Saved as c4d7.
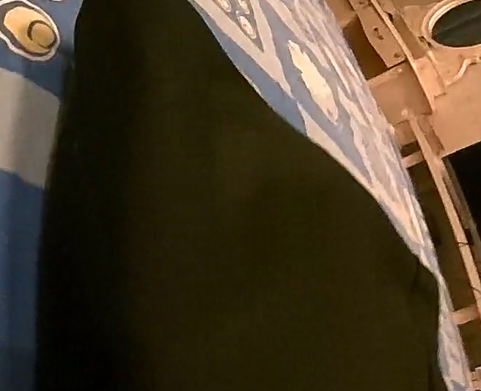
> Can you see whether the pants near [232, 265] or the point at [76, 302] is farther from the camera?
Probably the pants near [232, 265].
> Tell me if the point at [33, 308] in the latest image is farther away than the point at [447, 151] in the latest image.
No
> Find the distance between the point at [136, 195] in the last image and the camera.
Maybe 0.124 meters.
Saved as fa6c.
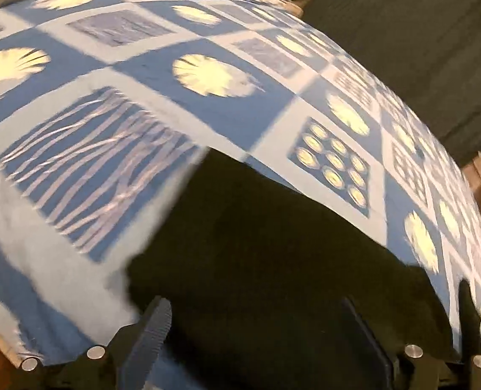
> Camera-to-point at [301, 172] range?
Estimated at 0.327 meters.
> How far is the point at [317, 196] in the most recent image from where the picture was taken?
Around 0.311 meters.
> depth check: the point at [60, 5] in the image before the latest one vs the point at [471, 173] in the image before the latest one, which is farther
Looks like the point at [471, 173] in the image before the latest one.
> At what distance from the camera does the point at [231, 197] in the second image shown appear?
It's about 0.211 meters away.
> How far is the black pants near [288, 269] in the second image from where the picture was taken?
Roughly 0.196 meters from the viewpoint.
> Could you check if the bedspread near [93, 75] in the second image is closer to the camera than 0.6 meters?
Yes
